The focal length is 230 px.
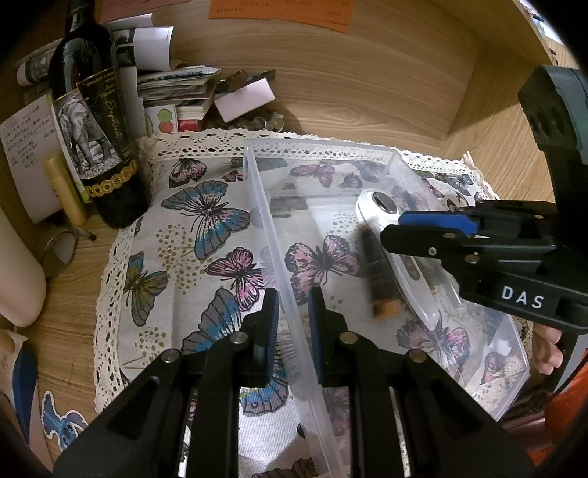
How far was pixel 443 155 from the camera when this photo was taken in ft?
1.415

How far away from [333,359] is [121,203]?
0.749 ft

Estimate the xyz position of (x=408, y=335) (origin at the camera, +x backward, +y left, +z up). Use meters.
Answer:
(-0.160, -0.097, -0.083)

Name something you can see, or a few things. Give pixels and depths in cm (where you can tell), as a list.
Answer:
- clear plastic box (382, 154)
- dark wine bottle (92, 121)
- amber cap (386, 308): 17.3 cm

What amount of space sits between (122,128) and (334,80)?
31.3 cm

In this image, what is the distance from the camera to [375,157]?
0.213m

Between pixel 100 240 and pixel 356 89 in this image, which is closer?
pixel 100 240

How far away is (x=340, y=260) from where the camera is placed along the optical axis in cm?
19.9

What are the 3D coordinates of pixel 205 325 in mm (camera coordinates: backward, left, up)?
(-144, 63, -63)

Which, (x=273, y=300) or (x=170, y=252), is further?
(x=170, y=252)

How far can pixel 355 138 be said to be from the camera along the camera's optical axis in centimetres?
39.2

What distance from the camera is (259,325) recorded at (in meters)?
0.085

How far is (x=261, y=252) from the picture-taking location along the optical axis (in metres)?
0.189

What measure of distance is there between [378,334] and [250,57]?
0.372m

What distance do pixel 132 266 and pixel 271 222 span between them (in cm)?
14.3

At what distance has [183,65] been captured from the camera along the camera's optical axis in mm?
204

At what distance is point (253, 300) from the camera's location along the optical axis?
162mm

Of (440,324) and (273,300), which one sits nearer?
(273,300)
